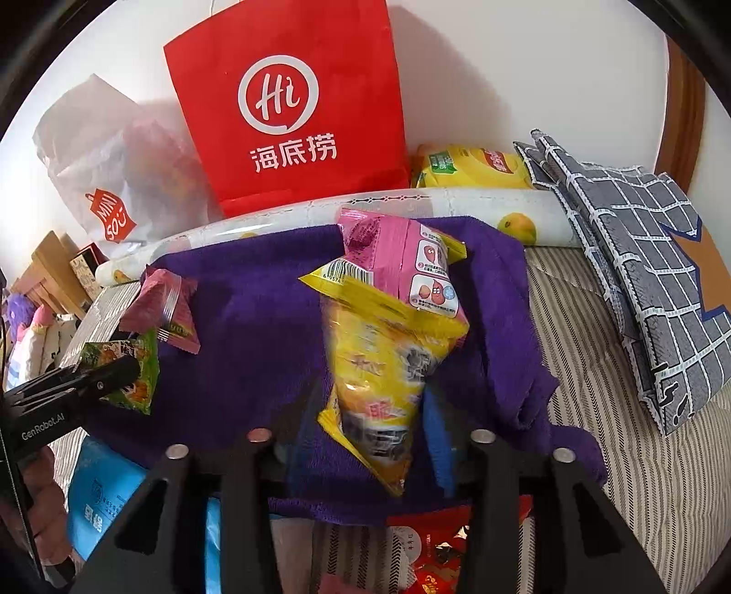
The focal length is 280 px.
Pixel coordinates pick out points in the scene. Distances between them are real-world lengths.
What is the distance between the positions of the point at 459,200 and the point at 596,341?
0.163m

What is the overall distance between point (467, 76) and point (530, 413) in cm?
36.1

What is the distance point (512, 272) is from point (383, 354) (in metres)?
0.139

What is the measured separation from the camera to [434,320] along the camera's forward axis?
99mm

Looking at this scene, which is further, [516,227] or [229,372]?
[516,227]

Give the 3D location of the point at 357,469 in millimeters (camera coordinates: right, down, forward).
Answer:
(-7, 82, 130)

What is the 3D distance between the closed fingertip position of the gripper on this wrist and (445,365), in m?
0.049

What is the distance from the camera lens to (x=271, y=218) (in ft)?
0.794

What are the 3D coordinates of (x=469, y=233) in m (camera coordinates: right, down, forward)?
(0.076, -0.060, 0.203)

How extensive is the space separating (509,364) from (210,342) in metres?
0.213

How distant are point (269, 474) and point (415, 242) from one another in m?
0.138

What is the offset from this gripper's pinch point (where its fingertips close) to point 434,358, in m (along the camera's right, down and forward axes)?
(0.021, -0.020, -0.032)

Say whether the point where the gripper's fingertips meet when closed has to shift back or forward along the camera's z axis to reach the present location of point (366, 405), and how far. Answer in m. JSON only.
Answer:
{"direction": "back", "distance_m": 0.038}

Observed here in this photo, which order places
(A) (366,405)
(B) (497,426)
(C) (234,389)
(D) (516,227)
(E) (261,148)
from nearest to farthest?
(A) (366,405) → (B) (497,426) → (C) (234,389) → (D) (516,227) → (E) (261,148)

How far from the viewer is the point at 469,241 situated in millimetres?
200

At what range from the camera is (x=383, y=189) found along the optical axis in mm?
263

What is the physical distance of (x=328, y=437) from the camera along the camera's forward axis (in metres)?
0.143

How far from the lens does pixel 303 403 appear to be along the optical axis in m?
0.093

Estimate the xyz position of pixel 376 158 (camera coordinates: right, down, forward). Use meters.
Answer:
(0.006, -0.143, 0.238)

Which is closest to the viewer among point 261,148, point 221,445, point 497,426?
point 497,426

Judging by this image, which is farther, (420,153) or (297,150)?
(420,153)

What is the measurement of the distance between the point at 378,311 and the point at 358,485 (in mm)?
94

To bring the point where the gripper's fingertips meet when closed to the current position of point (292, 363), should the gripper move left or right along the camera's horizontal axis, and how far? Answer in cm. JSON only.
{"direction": "left", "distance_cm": 5.3}

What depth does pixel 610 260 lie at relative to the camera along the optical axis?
15.3cm

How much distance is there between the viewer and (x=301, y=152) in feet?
0.787

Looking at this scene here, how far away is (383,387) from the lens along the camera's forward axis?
91 millimetres

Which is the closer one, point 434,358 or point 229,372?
point 434,358
